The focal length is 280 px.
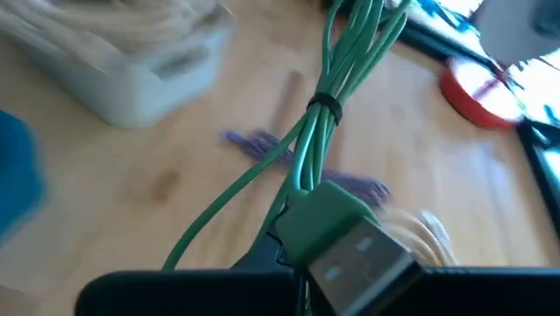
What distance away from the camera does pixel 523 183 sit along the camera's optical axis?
16.08 inches

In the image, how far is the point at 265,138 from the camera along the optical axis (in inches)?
11.35

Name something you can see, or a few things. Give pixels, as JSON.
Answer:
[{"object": "purple cable", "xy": [263, 145]}]

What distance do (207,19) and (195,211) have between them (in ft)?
0.542

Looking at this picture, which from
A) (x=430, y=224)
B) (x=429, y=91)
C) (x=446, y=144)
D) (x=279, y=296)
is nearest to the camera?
(x=279, y=296)

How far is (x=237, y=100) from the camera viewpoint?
320 mm

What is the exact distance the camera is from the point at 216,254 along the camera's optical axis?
0.225m

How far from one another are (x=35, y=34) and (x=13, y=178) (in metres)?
0.091

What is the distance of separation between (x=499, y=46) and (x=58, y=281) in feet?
1.730

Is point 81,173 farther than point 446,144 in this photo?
No

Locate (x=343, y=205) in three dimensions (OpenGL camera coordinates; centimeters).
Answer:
(1.6, -1.2, -7.0)

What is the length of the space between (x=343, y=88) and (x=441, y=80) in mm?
455

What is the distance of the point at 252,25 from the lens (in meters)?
0.409

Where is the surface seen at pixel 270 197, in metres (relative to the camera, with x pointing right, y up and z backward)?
(-0.009, -0.038, -0.267)

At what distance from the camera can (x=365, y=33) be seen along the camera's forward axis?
0.130 m

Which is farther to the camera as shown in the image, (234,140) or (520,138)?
(520,138)

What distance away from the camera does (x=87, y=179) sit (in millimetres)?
225

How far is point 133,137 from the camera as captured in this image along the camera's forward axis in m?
0.257
